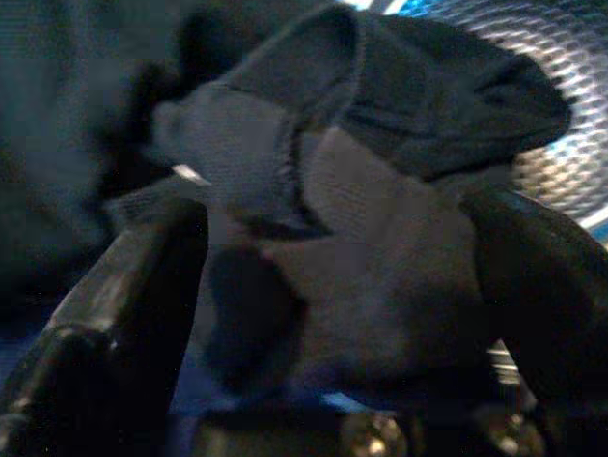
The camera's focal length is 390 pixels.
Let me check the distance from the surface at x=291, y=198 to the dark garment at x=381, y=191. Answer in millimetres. Roughly 23 mm.
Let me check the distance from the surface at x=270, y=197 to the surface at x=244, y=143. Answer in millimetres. Roughly 17 mm.
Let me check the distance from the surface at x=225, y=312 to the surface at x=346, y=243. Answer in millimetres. Roughly 38 mm.
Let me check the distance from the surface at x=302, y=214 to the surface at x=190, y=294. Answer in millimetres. Roughly 34 mm.
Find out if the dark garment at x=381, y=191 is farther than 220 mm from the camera No.
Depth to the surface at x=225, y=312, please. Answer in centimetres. Roughly 10.5 cm.
